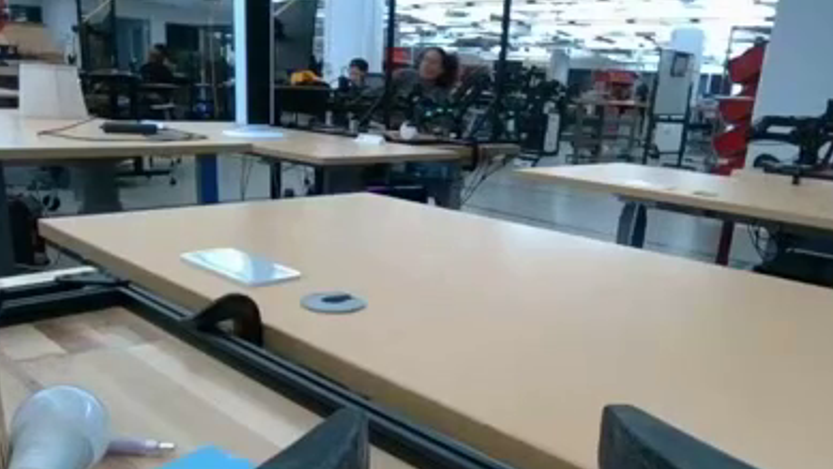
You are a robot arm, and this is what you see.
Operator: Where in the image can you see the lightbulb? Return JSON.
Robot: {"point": [48, 448]}
